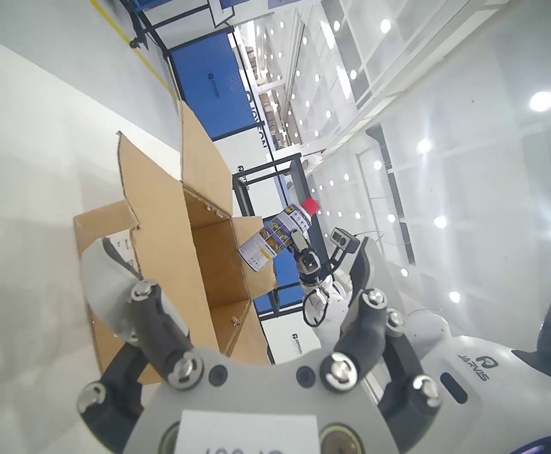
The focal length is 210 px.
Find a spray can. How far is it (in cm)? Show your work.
Position in the image: (272, 238)
Opposite edges: (246, 262), (316, 202)
Size in the image = √((316 − 246)² + (262 − 202)²) = 92 px
True size ≈ 19.3 cm
Distance from the camera = focal length × true size ÷ size in the image = 210 × 19.3 ÷ 92 = 44.1 cm
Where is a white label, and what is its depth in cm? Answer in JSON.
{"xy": [205, 432], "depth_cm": 4.5}
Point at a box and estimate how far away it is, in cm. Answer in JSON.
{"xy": [218, 281], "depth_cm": 54.9}
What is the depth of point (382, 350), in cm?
6.7
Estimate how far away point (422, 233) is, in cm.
449.8
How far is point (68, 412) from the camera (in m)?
0.187
